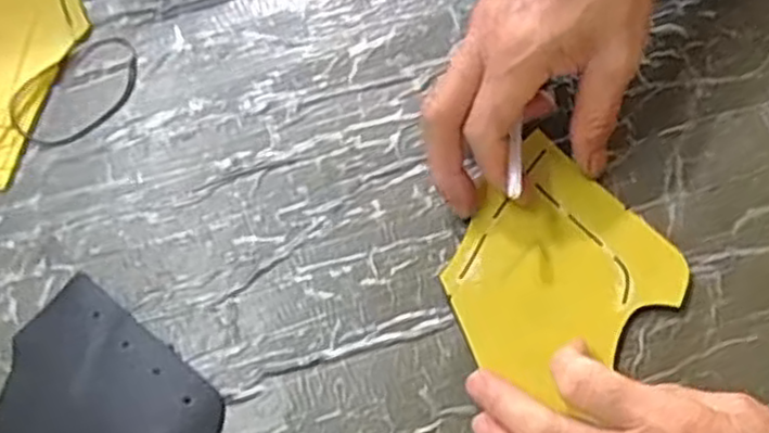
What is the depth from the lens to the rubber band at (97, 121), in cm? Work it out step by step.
Opposite edges: (123, 37), (53, 150)
True size parallel to the image plane ≈ 6.8 cm
Size in pixels = sqrt((123 - 53)^2 + (150 - 37)^2) = 133 px
Focal length ≈ 780 px
Depth = focal length * true size / size in pixels = 780 * 6.8 / 133 = 39.9 cm
